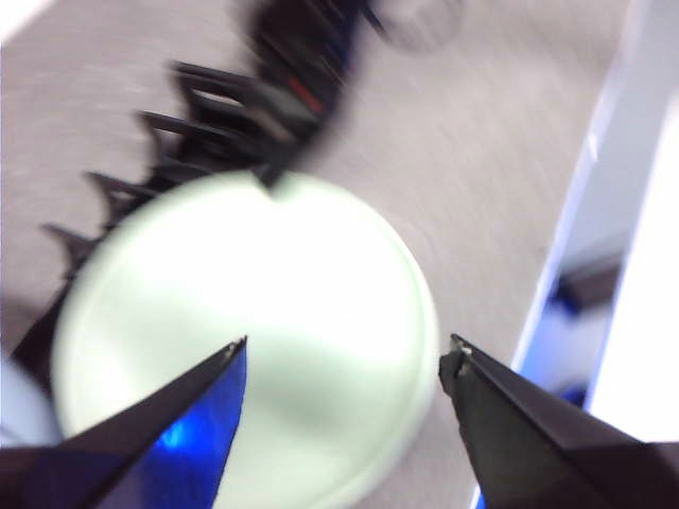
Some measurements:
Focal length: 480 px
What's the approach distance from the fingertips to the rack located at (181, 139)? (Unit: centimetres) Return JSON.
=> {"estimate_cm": 36.0}
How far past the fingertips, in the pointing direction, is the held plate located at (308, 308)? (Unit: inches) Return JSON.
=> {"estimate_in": 5.7}
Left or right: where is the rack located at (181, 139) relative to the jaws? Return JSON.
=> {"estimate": "left"}
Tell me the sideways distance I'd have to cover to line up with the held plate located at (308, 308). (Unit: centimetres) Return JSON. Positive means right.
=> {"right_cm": -2.4}
